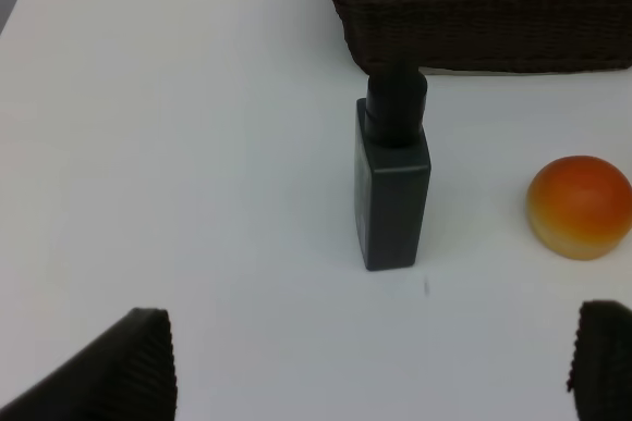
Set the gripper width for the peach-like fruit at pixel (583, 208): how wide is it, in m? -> 0.066 metres.
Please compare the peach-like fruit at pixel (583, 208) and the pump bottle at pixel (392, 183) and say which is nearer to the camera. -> The pump bottle.
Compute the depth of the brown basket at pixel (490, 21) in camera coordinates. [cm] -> 50.5 centimetres.
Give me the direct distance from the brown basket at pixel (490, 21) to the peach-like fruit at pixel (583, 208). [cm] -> 17.0 centimetres.
